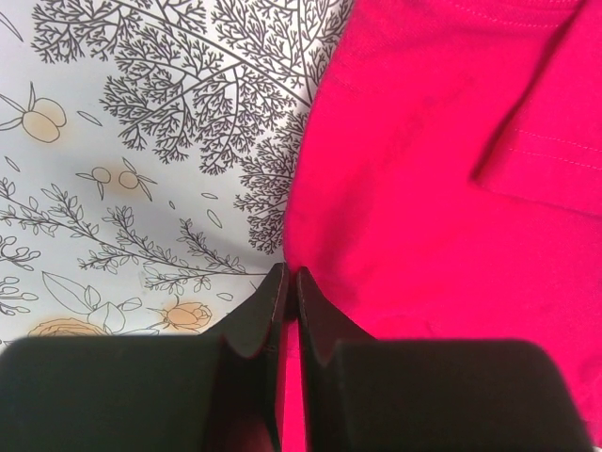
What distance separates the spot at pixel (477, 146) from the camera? ~13.4 centimeters
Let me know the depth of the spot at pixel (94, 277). ~14.9 centimeters
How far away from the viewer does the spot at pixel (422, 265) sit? ~15.9 centimeters
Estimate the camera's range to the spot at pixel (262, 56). ~11.4 centimeters
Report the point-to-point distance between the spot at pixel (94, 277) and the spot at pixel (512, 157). ~16.8 centimeters
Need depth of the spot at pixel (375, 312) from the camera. ~17.1 centimeters
